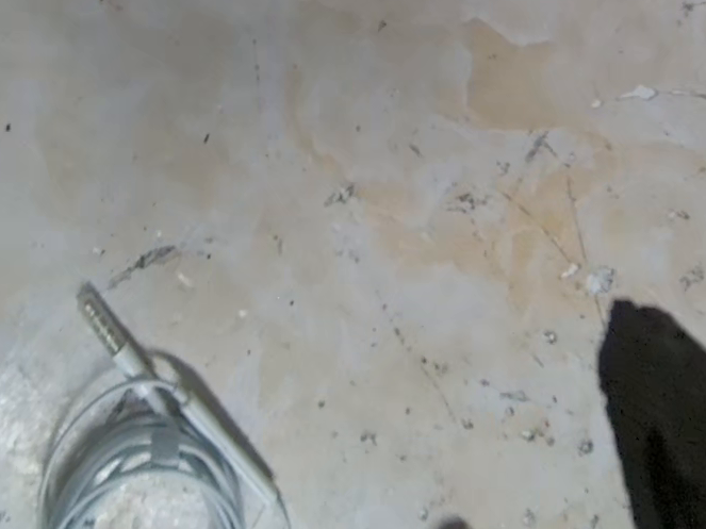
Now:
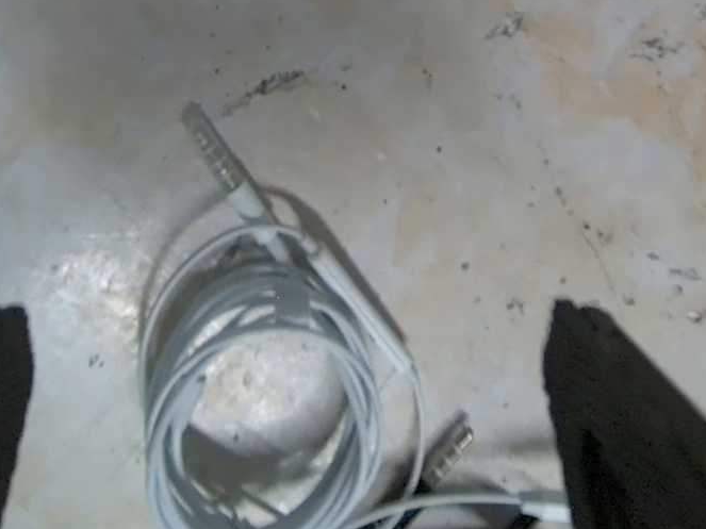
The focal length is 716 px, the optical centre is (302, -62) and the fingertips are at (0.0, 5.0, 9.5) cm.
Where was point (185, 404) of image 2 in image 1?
out of view
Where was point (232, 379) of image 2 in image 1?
[122, 525]
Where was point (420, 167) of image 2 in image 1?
[276, 320]
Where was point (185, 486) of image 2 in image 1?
out of view
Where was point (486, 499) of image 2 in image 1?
out of view
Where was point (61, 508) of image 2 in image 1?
out of view
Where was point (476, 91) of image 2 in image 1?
[320, 250]
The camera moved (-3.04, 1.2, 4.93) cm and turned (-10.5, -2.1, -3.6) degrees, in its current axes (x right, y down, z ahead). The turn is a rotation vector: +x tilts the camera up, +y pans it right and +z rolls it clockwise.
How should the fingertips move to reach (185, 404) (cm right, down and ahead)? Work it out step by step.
Match in image 1: out of view, so can't triangulate
Depth: about 13.7 cm
Right of the camera: about -2.2 cm
Down from the camera: about 8.4 cm
Offset = (right, down, depth) - fingertips = (-2.2, 8.4, 13.7) - (0.0, 5.0, 9.5) = (-2.2, 3.4, 4.2) cm
Between the fingers? no
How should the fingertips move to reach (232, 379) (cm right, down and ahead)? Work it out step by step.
Match in image 1: (122, 525)
Lens distortion: small
Without the rotation = (122, 525) rotated by (10.5, 2.1, 3.6) degrees = (141, 319)
Disparity in x = 141 - 232 = -91 px
Pixels from centre = 141 - 302 = -161 px
Depth = (focal length * move right - pixels from centre * move ahead) / disparity = (716 * (-3.04) - (-161) * 4.93) / (-91) = (-2176.64 - (-793.73)) / (-91) = -1382.91 / (-91) = 15.2 cm
Right of the camera: about -1.5 cm
Down from the camera: about 8.7 cm
Offset = (right, down, depth) - fingertips = (-1.5, 8.7, 15.2) - (0.0, 5.0, 9.5) = (-1.5, 3.7, 5.7) cm
Between the fingers? no
